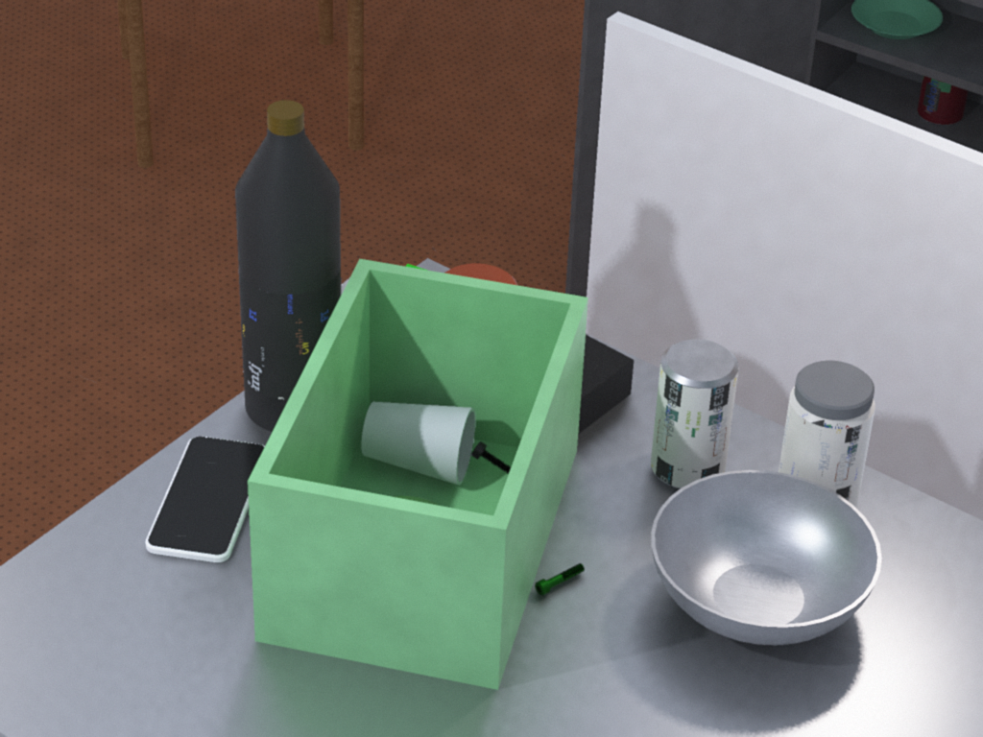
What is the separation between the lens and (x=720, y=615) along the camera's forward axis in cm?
173.8

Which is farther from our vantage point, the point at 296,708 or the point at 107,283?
the point at 107,283

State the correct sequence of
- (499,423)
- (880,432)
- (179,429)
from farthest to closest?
(179,429) → (880,432) → (499,423)

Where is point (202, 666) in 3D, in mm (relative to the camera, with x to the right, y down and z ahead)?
(-229, 235, 1760)

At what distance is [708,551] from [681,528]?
33 millimetres

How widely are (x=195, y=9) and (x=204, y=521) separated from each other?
2697mm

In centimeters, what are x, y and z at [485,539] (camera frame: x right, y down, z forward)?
(-0.5, 12.7, 165.7)

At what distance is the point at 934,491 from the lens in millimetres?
2375

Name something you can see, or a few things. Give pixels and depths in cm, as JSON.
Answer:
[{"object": "bolt", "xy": [490, 457], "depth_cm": 193.7}, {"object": "cup", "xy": [421, 438], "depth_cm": 190.0}]

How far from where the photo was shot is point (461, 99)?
4.185 meters

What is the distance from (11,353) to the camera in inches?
139.25

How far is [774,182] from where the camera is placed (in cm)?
230.2

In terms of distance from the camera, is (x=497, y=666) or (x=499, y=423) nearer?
(x=497, y=666)

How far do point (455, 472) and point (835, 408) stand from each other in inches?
12.81

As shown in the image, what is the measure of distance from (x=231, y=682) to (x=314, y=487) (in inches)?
7.34

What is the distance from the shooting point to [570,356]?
1.832m

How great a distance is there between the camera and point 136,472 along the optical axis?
1939 millimetres

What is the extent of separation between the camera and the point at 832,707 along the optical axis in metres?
1.748
